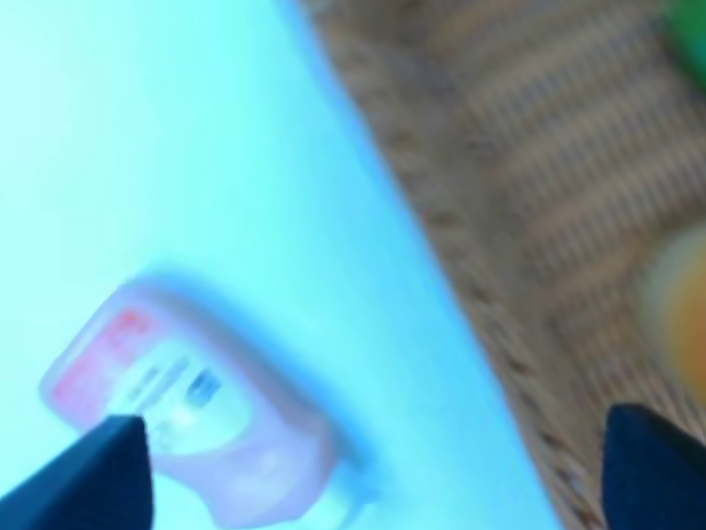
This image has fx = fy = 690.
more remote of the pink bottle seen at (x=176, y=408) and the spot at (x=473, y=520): spot at (x=473, y=520)
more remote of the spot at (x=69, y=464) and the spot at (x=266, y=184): spot at (x=266, y=184)
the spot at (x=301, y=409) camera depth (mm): 255
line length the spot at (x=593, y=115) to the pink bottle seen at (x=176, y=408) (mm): 183
